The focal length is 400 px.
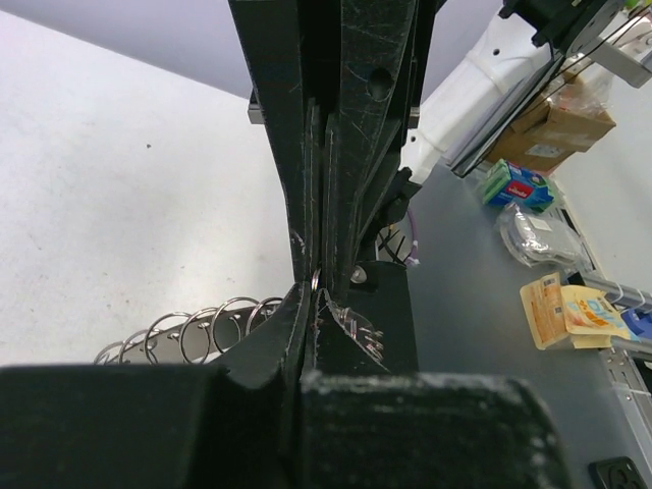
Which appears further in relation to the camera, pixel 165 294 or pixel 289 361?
pixel 165 294

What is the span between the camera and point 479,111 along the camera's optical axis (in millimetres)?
446

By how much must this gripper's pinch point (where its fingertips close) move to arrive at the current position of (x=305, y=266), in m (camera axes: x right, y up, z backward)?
(-0.002, 0.010, -0.004)

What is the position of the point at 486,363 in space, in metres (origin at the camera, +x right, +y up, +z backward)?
(0.229, -0.161, -0.561)

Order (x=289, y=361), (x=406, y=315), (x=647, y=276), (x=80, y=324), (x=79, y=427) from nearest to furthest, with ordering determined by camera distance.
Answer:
1. (x=79, y=427)
2. (x=289, y=361)
3. (x=80, y=324)
4. (x=406, y=315)
5. (x=647, y=276)

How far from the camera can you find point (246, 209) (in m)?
0.554

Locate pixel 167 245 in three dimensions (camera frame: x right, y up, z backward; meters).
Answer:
(-0.185, 0.005, -0.473)

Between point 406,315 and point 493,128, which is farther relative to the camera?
point 493,128

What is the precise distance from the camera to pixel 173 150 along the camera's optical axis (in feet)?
1.852

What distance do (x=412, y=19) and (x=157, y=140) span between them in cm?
52.5

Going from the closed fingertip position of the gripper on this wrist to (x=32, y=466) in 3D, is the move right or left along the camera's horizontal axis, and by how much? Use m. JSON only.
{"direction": "left", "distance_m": 0.017}

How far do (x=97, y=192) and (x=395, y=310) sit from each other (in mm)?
407

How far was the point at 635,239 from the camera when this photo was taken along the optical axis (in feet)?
6.947

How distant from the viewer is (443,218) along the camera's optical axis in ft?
2.372

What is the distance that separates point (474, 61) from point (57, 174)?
1.629 ft

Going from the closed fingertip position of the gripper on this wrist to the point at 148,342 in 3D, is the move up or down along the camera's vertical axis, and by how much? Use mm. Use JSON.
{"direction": "down", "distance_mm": 76}

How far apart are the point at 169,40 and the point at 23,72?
227mm

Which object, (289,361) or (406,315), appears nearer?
(289,361)

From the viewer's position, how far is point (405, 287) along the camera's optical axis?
582 mm

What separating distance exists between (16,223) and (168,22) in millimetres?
422

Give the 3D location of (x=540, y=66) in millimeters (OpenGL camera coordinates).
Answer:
(230, 193, -420)

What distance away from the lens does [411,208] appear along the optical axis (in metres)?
0.702

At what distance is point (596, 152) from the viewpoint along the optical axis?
2.468m

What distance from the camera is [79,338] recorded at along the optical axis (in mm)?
377

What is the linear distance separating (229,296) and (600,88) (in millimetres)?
1041

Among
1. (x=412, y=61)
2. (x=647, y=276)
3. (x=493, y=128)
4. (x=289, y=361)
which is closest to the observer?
(x=289, y=361)

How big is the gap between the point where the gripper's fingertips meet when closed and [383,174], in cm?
6.6
